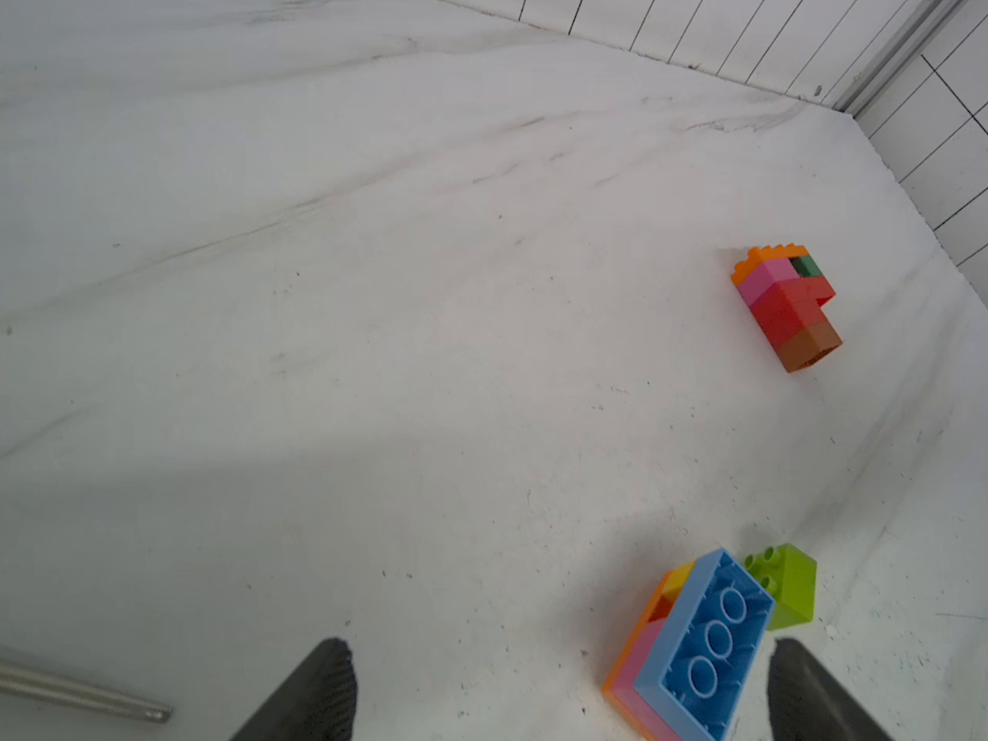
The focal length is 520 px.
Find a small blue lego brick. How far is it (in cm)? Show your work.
Pixel: (689, 683)
Edge pixels: (671, 728), (750, 574)
Size in pixels = sqrt((750 - 671)^2 + (728 - 574)^2) = 173 px
Real size: about 6.8 cm
Distance from the camera = focal length * real size / size in pixels = 520 * 6.8 / 173 = 20.4 cm
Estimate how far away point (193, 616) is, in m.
0.183
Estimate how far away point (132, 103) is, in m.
0.270
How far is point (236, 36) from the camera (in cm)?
32.3
